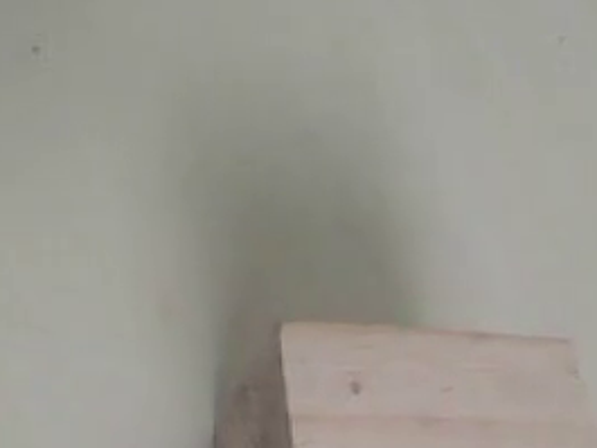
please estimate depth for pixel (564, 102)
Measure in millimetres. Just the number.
355
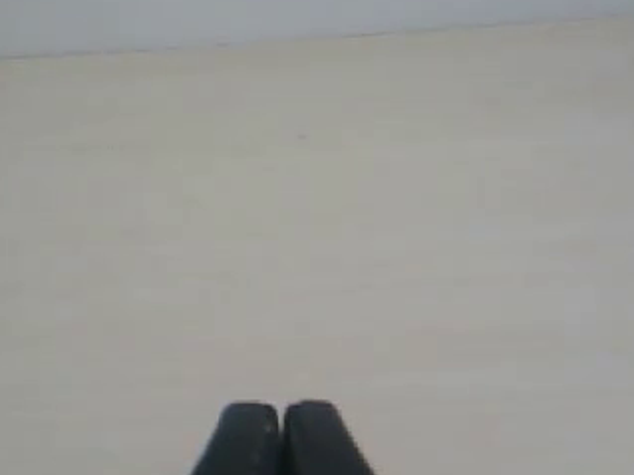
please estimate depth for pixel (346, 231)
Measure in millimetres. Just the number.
489
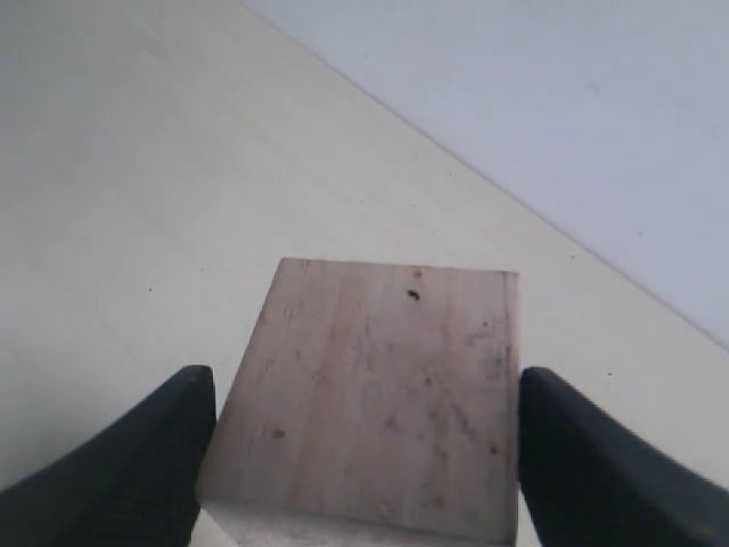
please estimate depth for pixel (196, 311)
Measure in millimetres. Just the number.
380
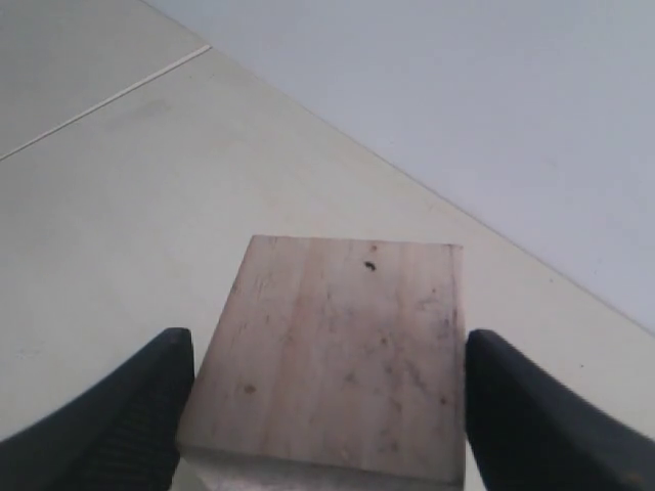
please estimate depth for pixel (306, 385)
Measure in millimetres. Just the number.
114
